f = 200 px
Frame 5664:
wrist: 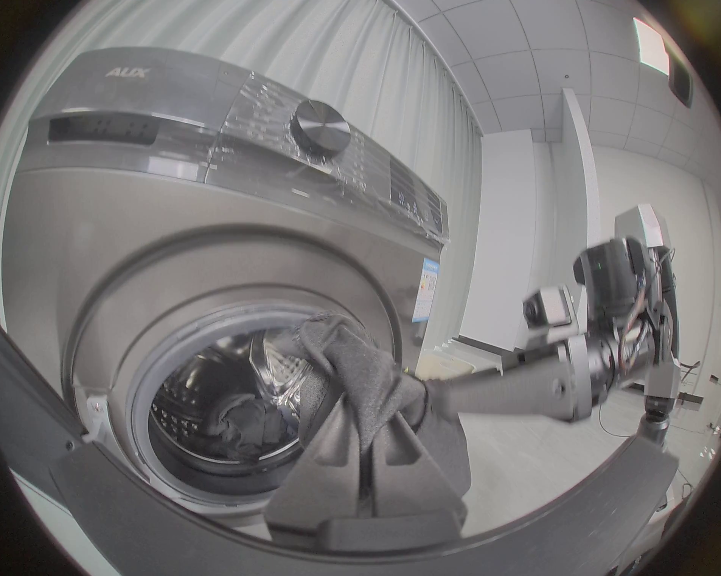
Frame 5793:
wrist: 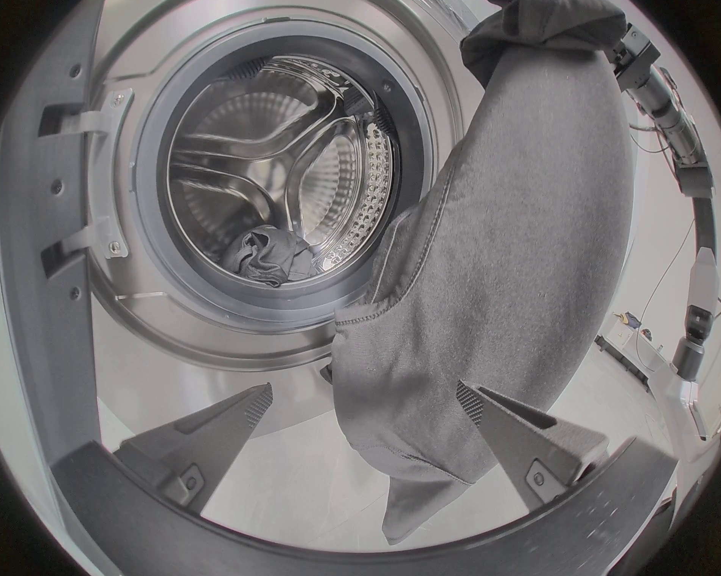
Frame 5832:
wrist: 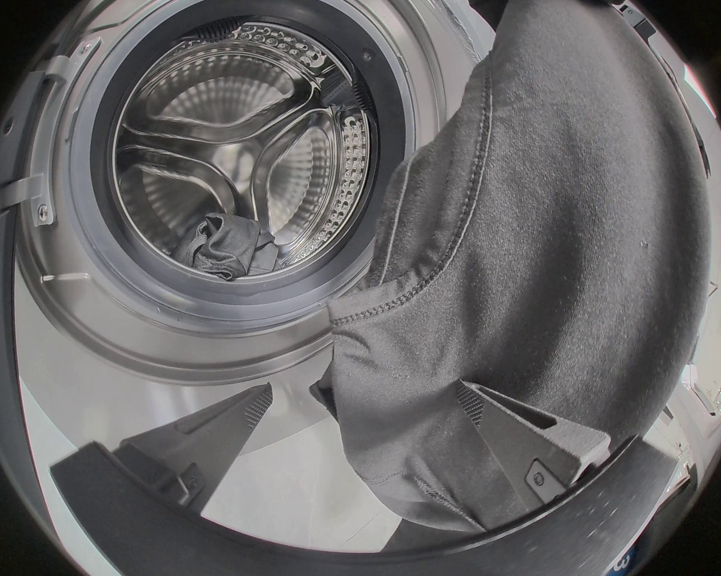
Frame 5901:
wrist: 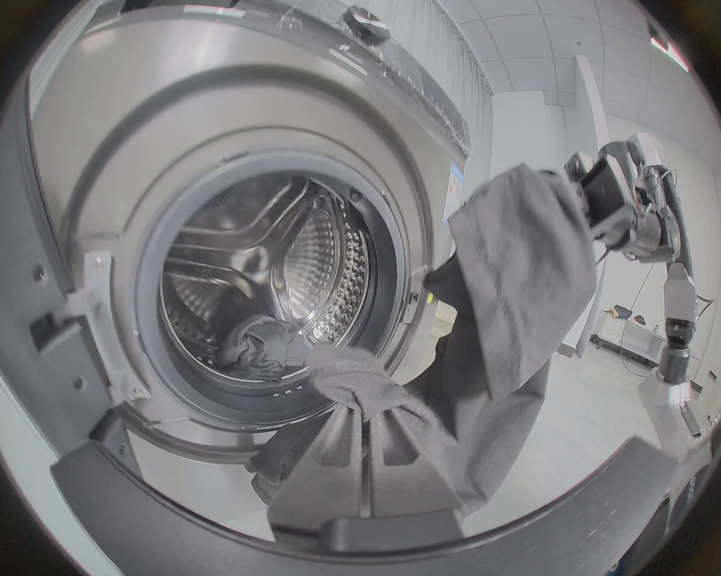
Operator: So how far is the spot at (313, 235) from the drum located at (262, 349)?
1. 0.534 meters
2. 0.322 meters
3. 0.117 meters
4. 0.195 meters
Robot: 2.
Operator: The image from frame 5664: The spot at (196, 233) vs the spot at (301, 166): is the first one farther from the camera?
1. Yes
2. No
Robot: 2.
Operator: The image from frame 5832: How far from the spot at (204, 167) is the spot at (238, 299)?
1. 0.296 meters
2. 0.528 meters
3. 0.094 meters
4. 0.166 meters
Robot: 1.
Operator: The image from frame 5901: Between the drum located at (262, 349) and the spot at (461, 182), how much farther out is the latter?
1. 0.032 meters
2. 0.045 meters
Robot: 2.
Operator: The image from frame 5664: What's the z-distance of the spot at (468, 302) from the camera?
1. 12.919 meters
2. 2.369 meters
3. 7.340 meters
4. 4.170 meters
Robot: 2.
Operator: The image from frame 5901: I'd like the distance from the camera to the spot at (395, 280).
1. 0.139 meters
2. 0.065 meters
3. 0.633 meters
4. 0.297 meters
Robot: 4.
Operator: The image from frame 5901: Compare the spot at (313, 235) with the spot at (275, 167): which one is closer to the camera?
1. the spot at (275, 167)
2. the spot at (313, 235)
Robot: 1.
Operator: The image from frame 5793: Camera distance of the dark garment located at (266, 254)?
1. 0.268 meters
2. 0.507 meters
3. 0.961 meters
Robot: 1.
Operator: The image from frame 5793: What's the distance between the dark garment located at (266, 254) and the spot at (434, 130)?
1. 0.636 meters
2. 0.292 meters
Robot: 2.
